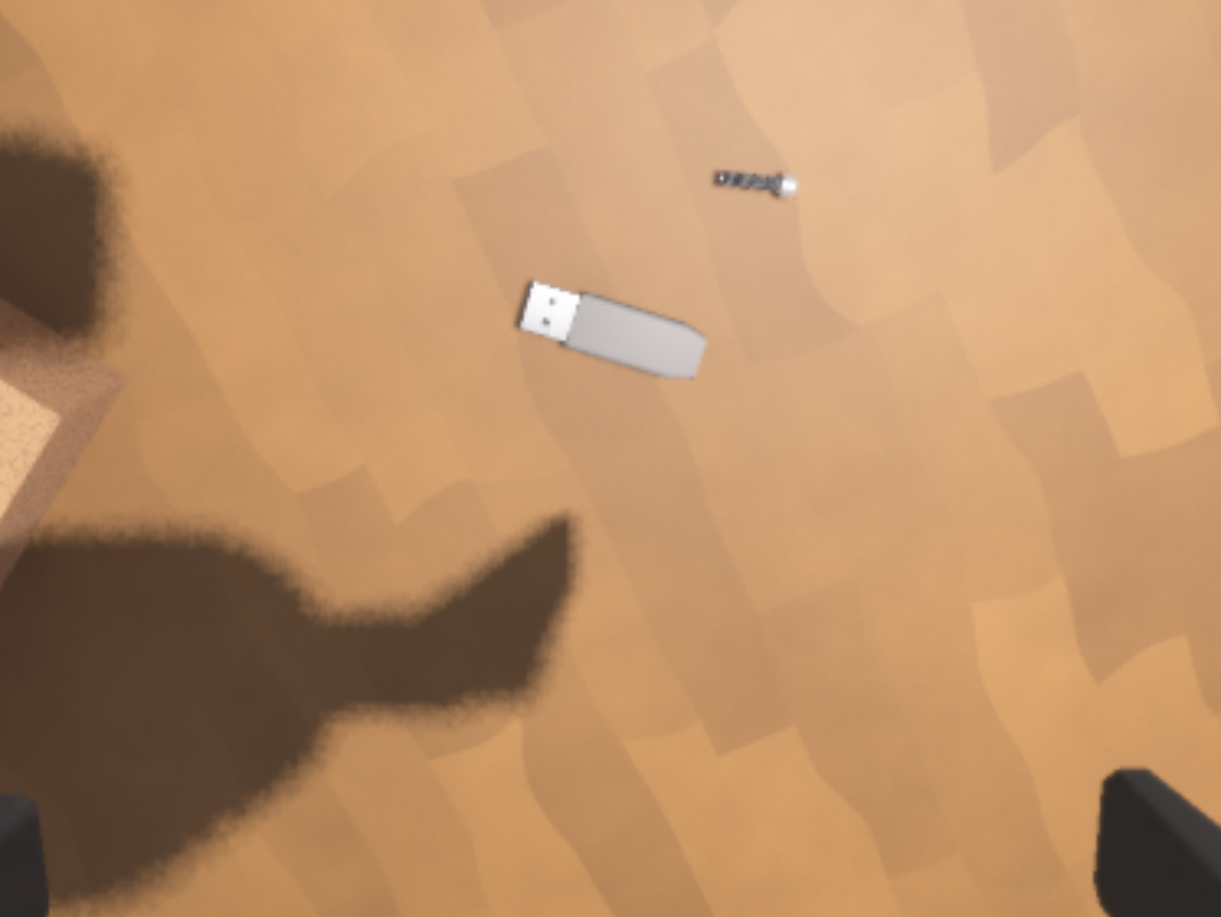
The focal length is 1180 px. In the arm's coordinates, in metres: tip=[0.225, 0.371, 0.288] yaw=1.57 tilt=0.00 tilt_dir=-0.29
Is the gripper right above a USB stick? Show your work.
USB stick: pixel (613, 332)
Going straight down, the gripper lands at: (563, 405)
Gap right in the picture ≈ 0.012 m
Gap up in the picture ≈ 0.020 m
Picture right, in the arm's axes = (cos(yaw), sin(yaw)) = (cos(1.57), sin(1.57)) = (0.001, 1.000)
Picture up, in the arm's axes = (-sin(yaw), cos(yaw)) = (-1.000, 0.001)
Move = gap right * picture right + gap up * picture up = 0.012 * (0.001, 1.000) + 0.020 * (-1.000, 0.001) = (-0.020, 0.012) m
Target = tip + move = (0.225, 0.371) + (-0.020, 0.012) = (0.205, 0.383) m
Distance to move = sqrt((-0.020)^2 + 0.012^2) = 0.023 m
Lined up (within 0.02 m)? 0.023 >= 0.02, so no
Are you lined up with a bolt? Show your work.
Bolt: pixel (757, 181)
Going straight down, the gripper lands at: (563, 405)
Gap right in the picture ≈ 0.048 m
Gap up in the picture ≈ 0.056 m
Picture right, in the arm's axes = (cos(yaw), sin(yaw)) = (cos(1.57), sin(1.57)) = (0.001, 1.000)
Picture up, in the arm's axes = (-sin(yaw), cos(yaw)) = (-1.000, 0.001)
Move = gap right * picture right + gap up * picture up = 0.048 * (0.001, 1.000) + 0.056 * (-1.000, 0.001) = (-0.056, 0.048) m
Target = tip + move = (0.225, 0.371) + (-0.056, 0.048) = (0.169, 0.419) m
Distance to move = sqrt((-0.056)^2 + 0.048^2) = 0.074 m
Lined up (within 0.02 m)? 0.074 >= 0.02, so no
